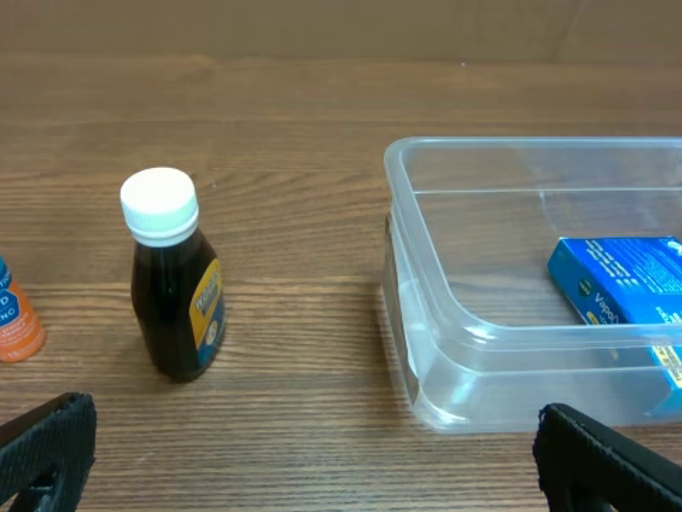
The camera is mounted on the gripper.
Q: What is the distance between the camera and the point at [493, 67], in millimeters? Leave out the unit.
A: 589
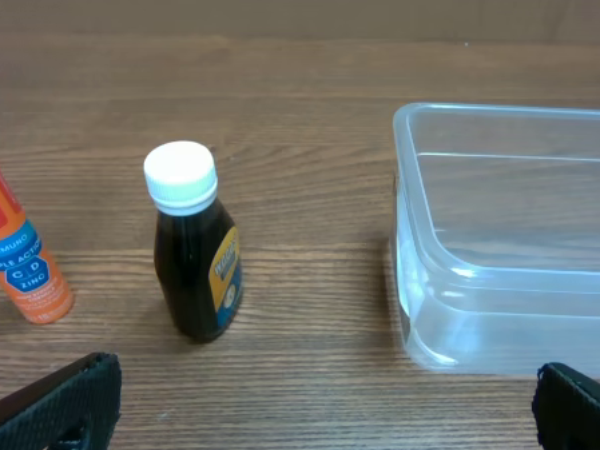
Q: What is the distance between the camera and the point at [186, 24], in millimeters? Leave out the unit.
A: 569
